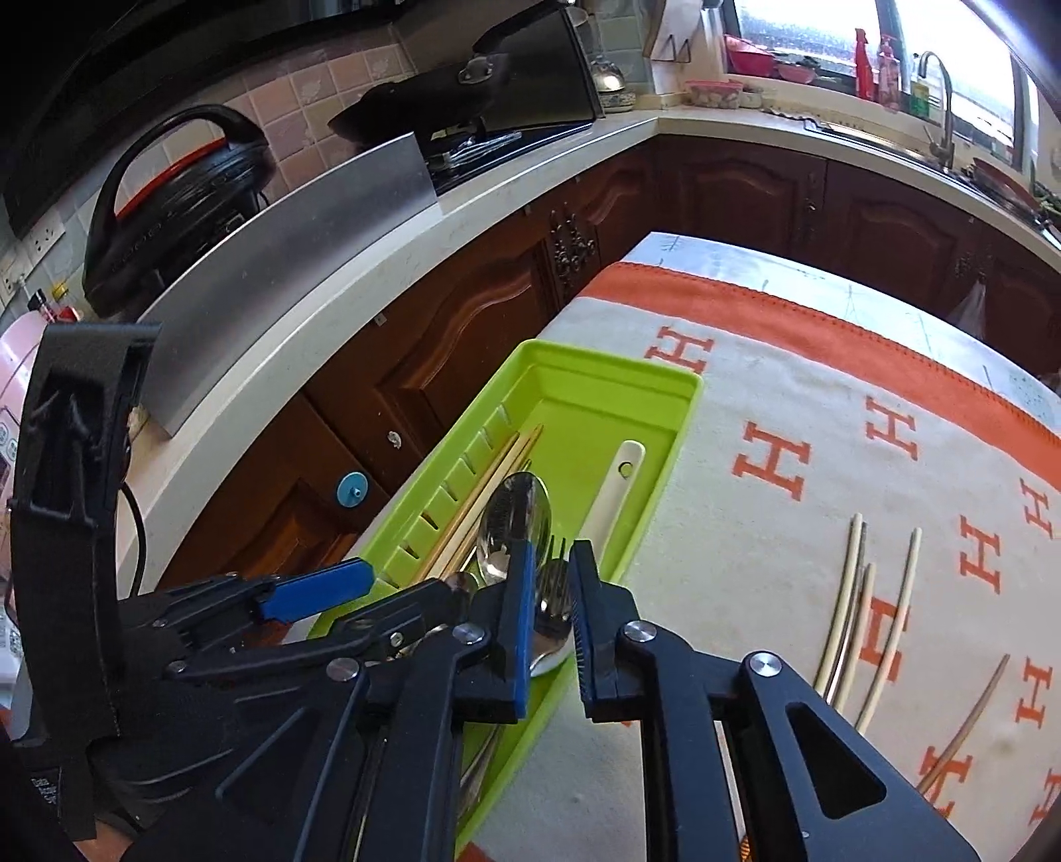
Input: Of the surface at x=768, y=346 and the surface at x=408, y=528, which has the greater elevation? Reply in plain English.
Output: The one that's higher is the surface at x=408, y=528.
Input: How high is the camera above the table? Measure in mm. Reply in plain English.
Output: The camera is 201 millimetres above the table.
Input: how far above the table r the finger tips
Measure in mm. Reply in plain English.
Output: The tool tip's height over the table is 78 millimetres.
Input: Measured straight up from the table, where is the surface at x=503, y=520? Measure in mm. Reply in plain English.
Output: The surface at x=503, y=520 is 26 millimetres above the table.
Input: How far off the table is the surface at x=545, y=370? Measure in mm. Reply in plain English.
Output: Measured up from the table, the surface at x=545, y=370 is at 25 millimetres.
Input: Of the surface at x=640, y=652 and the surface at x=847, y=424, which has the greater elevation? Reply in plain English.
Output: Of the surface at x=640, y=652 and the surface at x=847, y=424, the surface at x=640, y=652 is higher.
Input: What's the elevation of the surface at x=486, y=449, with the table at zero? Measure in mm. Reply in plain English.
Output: The surface at x=486, y=449 is 17 millimetres above the table.
